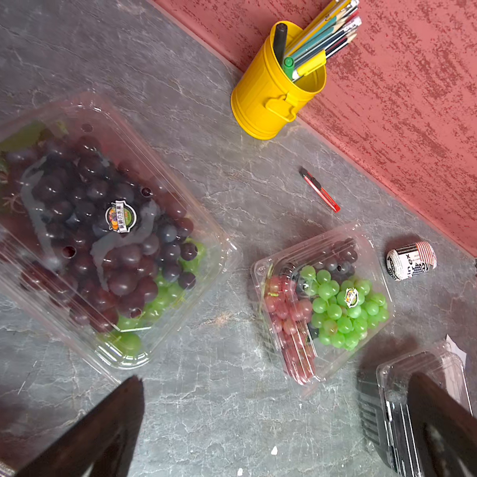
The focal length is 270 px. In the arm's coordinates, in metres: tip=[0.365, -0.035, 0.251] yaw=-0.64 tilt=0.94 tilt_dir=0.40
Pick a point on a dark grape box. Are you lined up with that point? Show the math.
Dark grape box: pixel (54, 201)
Going straight down, the gripper lands at: (153, 348)
Offset right in the image ≈ -0.094 m
Offset up in the image ≈ 0.105 m
Image right, in the arm's axes = (cos(yaw), sin(yaw)) = (cos(-0.64), sin(-0.64)) = (0.802, -0.597)
Image up, in the arm's axes = (-sin(yaw), cos(yaw)) = (0.597, 0.802)
Move = offset right * image right + offset up * image up = -0.094 * (0.802, -0.597) + 0.105 * (0.597, 0.802) = (-0.013, 0.140) m
Target = tip + move = (0.365, -0.035) + (-0.013, 0.140) = (0.352, 0.105) m
Length of the move = sqrt((-0.013)^2 + 0.140^2) = 0.141 m
Lined up (within 0.02 m)? 0.141 >= 0.02, so no
